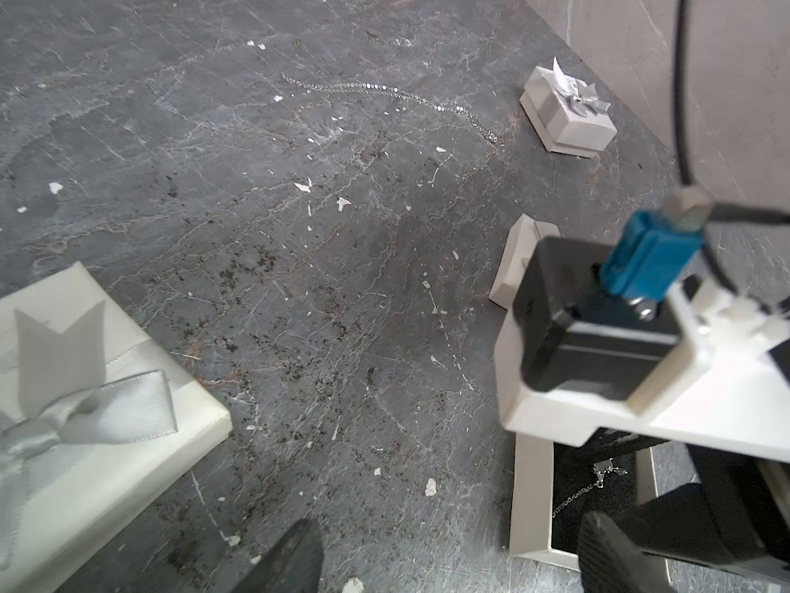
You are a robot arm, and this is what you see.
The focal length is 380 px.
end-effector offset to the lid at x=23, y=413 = 123 mm left, then 17 mm up, then 25 mm forward
